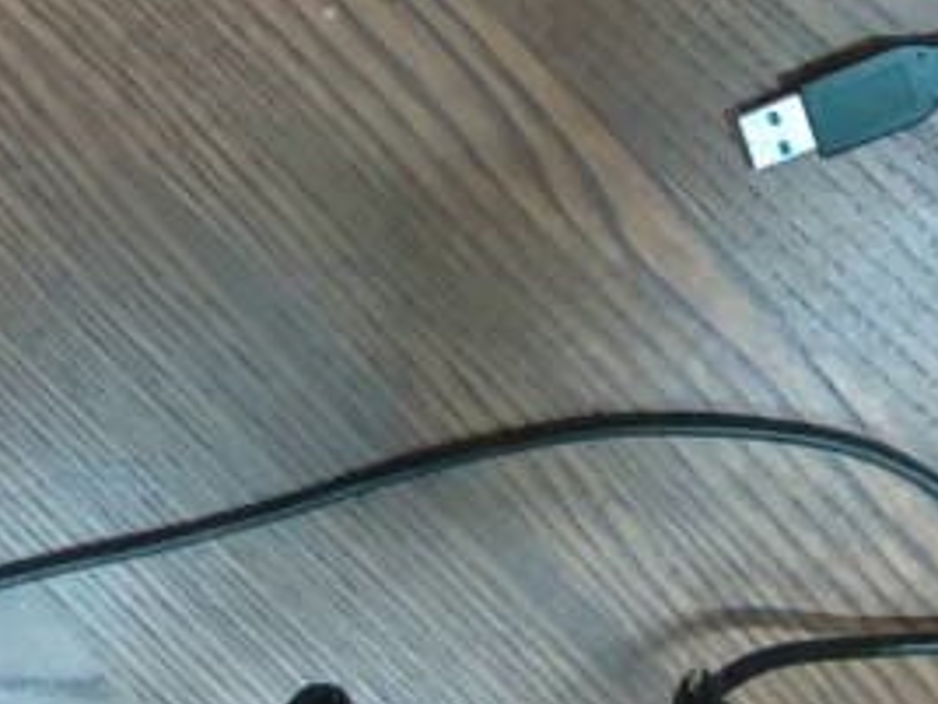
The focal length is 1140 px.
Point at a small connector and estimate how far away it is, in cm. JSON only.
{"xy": [880, 89], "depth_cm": 21.6}
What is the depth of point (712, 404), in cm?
23.5
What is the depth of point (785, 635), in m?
0.243
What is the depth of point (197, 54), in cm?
22.6
